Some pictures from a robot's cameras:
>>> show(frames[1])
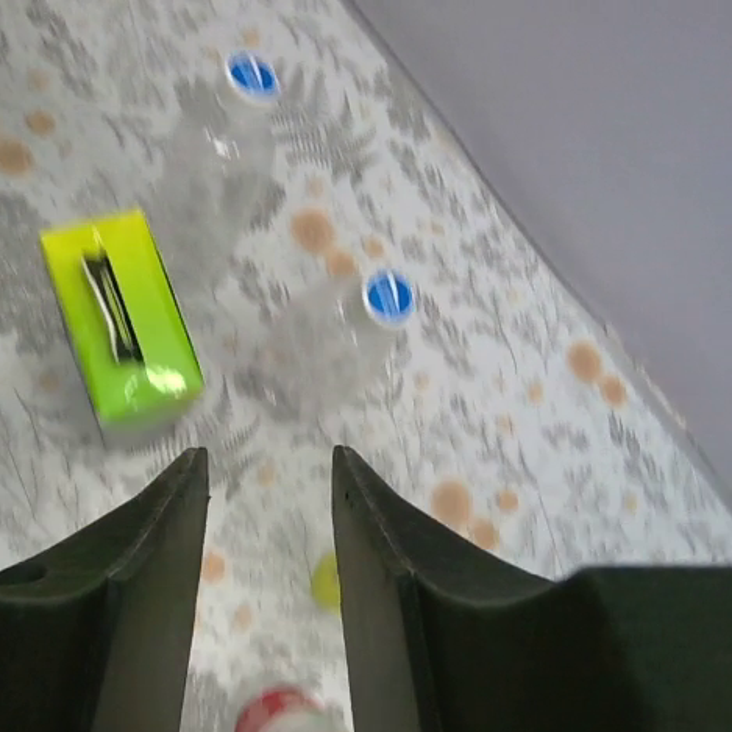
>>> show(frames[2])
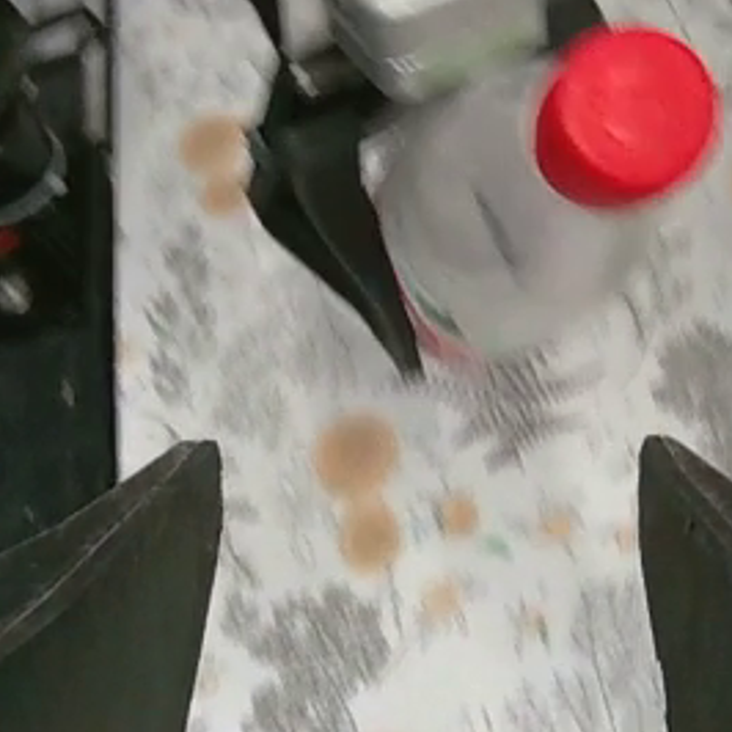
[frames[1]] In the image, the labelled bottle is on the left.
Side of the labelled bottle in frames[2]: right.
